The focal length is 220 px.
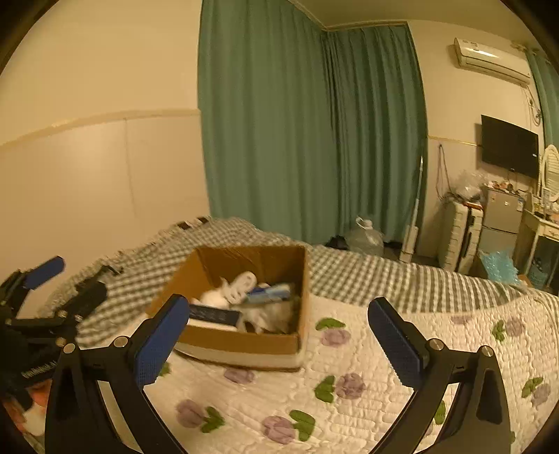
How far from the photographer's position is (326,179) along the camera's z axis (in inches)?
76.28

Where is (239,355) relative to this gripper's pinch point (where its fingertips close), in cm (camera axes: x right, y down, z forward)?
(-5.4, 12.7, 12.3)

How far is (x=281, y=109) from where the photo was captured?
1.254 metres

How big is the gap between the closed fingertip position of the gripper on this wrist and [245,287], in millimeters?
258

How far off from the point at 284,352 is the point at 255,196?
1.069 m

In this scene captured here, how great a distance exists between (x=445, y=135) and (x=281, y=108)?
1500 millimetres

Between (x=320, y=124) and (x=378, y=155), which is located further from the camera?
(x=378, y=155)

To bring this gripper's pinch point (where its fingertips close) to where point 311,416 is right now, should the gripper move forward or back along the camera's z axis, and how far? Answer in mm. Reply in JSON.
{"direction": "forward", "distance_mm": 73}

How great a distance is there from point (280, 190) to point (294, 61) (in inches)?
41.28

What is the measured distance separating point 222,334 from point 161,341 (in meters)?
0.179

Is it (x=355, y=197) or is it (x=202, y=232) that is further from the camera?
(x=355, y=197)

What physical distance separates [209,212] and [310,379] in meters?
0.807

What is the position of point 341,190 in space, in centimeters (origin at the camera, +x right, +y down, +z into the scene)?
(64.9, -45.3, 216.3)

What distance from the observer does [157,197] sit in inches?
27.15

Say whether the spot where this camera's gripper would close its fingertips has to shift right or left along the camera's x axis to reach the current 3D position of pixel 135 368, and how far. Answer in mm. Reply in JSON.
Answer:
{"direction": "left", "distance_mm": 50}

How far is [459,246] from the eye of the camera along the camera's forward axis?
4.084 ft

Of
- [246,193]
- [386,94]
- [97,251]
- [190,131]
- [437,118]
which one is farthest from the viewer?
[386,94]

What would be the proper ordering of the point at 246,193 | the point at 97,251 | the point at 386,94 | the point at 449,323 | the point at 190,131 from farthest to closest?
the point at 386,94 > the point at 246,193 > the point at 190,131 > the point at 97,251 > the point at 449,323

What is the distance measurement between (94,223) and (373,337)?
0.794m

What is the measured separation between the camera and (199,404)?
0.212 m

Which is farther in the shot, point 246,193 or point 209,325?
point 246,193

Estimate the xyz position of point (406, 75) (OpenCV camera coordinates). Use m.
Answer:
(1.229, -1.529, 1.385)

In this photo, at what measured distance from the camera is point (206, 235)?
2.158ft

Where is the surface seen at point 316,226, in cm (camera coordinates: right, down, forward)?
(33.5, -6.2, 190.5)

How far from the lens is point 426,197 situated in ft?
5.457

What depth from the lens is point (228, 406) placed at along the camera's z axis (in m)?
0.217

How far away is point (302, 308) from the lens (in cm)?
25.2
